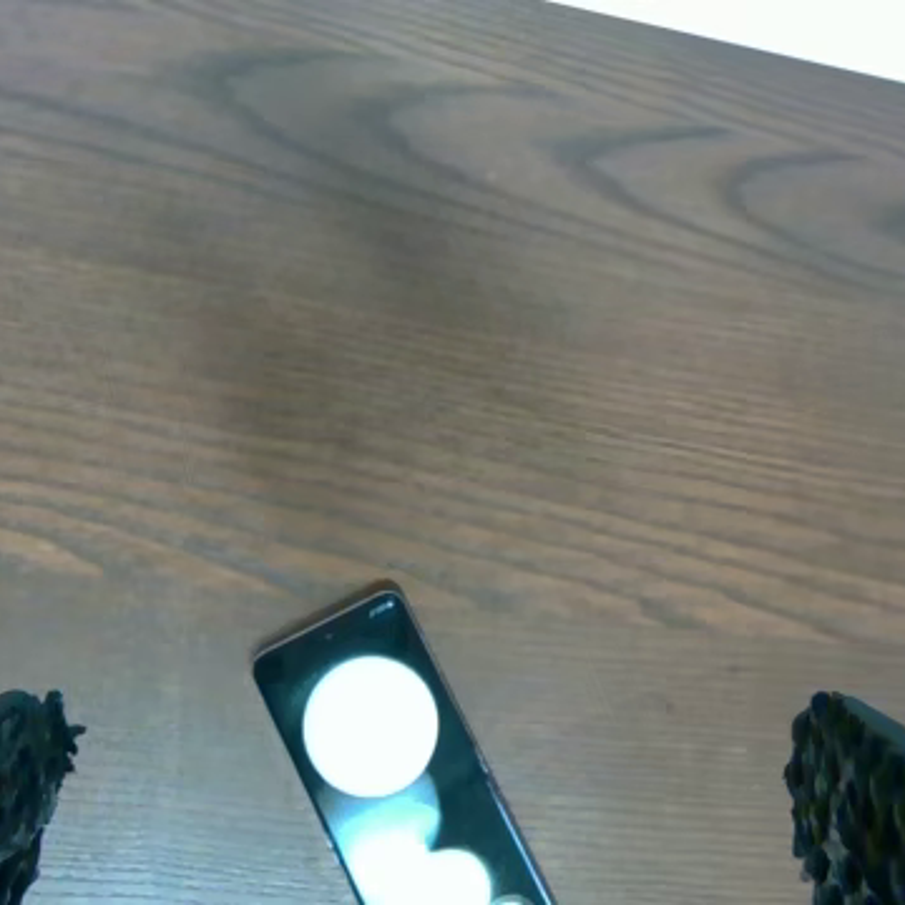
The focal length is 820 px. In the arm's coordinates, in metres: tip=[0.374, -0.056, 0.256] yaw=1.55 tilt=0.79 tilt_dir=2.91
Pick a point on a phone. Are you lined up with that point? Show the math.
Phone: at (411, 805)
Where the gripper would land, going straight down: (295, 719)
Gap right in the picture: about 0.049 m
Gap up in the picture: about -0.034 m
Picture right, in the arm's axes = (cos(yaw), sin(yaw)) = (cos(1.55), sin(1.55)) = (0.021, 1.000)
Picture up, in the arm's axes = (-sin(yaw), cos(yaw)) = (-1.000, 0.021)
Move = gap right * picture right + gap up * picture up = 0.049 * (0.021, 1.000) + (-0.034) * (-1.000, 0.021) = (0.035, 0.048) m
Goal = tip + move = (0.374, -0.056) + (0.035, 0.048) = (0.409, -0.008) m
Distance to move = sqrt(0.035^2 + 0.048^2) = 0.059 m
Lined up (within 0.02 m)? 0.059 >= 0.02, so no
